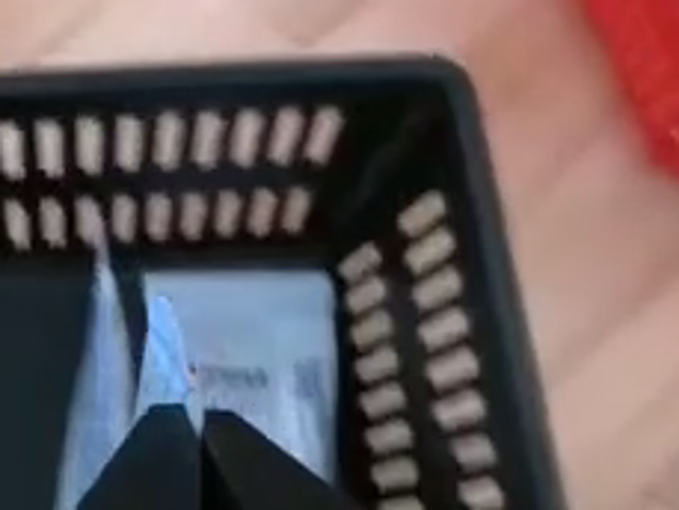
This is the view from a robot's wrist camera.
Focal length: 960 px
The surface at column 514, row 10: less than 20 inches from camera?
Yes.
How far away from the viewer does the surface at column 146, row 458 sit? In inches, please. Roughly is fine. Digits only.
3
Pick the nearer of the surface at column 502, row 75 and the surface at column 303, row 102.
surface at column 303, row 102
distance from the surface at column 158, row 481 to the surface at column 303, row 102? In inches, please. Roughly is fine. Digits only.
4
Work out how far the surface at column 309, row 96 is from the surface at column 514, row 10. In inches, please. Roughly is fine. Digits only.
4
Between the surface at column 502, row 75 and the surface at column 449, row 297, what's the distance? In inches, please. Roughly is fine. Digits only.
4
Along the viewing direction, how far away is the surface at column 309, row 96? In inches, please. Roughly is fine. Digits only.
6
